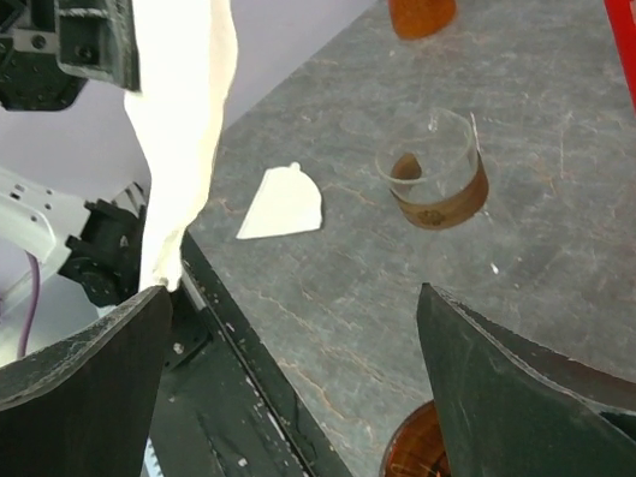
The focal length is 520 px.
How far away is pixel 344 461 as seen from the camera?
404 millimetres

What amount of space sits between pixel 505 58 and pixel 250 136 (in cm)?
36.1

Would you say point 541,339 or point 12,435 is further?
point 541,339

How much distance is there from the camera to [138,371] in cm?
11.7

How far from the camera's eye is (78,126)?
0.758 meters

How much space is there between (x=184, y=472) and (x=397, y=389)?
20.6 centimetres

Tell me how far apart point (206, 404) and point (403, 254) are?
0.239 m

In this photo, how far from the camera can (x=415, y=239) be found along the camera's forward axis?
50.5cm

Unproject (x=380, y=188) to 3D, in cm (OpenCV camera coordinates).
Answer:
(6.8, -5.6, 57.1)

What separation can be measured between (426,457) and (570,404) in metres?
0.283

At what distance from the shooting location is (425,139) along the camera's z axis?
0.417 meters

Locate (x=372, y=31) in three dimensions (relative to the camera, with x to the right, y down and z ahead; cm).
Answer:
(8.2, -31.4, 78.6)

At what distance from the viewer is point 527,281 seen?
0.425 m

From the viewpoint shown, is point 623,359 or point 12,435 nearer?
point 12,435

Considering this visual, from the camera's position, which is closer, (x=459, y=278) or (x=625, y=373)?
(x=625, y=373)

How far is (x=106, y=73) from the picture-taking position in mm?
193

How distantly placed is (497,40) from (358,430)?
488mm

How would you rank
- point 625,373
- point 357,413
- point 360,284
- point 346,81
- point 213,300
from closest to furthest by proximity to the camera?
point 625,373
point 357,413
point 360,284
point 213,300
point 346,81

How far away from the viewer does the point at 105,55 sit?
20.7 cm

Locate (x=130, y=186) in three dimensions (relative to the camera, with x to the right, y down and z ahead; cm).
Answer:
(-30.8, -8.5, 83.9)

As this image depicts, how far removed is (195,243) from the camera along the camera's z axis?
0.669 m

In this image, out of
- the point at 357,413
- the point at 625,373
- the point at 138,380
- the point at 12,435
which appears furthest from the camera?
the point at 357,413

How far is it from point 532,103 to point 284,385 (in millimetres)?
379
